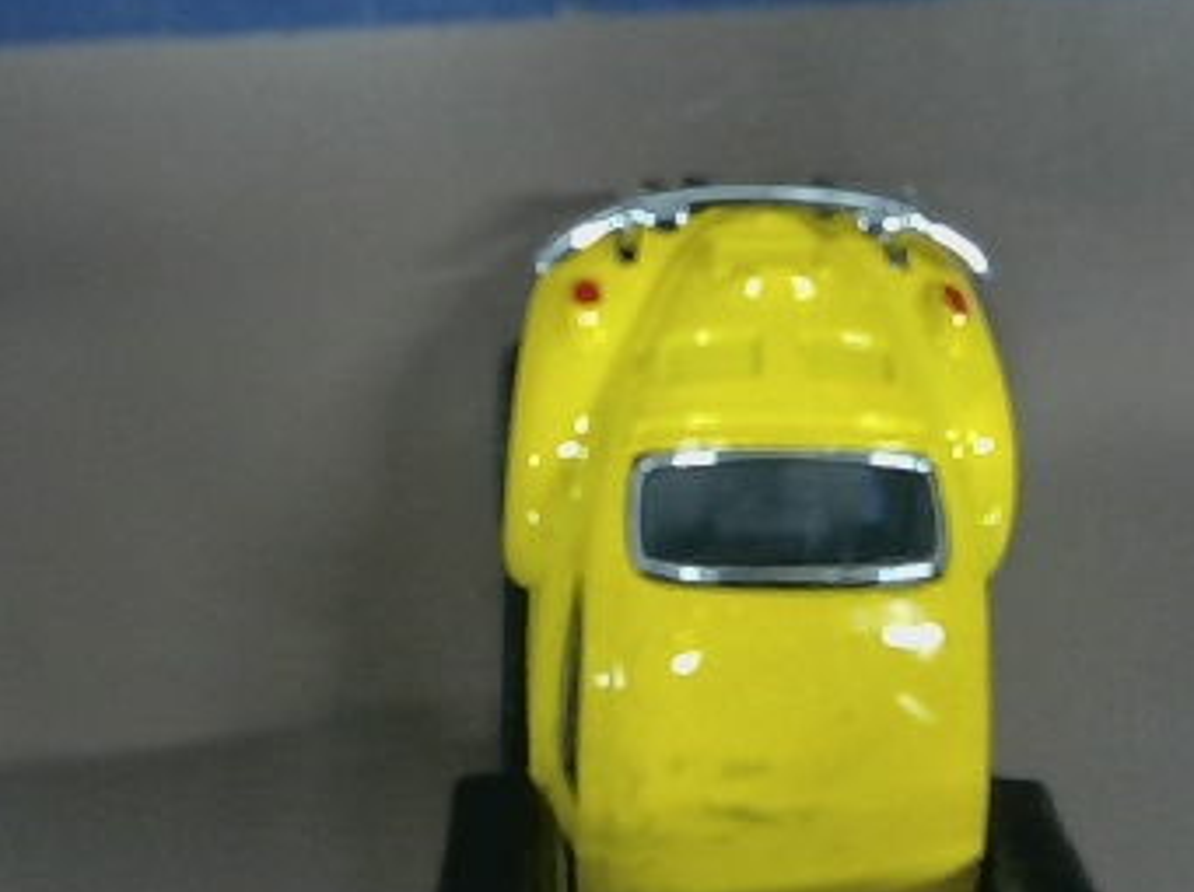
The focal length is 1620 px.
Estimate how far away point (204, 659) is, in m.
0.177
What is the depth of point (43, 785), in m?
0.179
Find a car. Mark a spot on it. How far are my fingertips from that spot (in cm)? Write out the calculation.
Where the fingertips would meet: at (744, 878), depth ≈ 16.0 cm
Car: at (761, 414), depth ≈ 13.8 cm
Forward = object depth - fingertip depth = 13.8 - 16.0 = -2.2 cm
Right of the fingertips ≈ 0.0 cm
Down from the fingertips ≈ -4.7 cm
Straight-line distance = √(forward² + right² + down²) = √((-2.2)² + 0.0² + (-4.7)²) = 5.2 cm
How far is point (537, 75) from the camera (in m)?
0.162
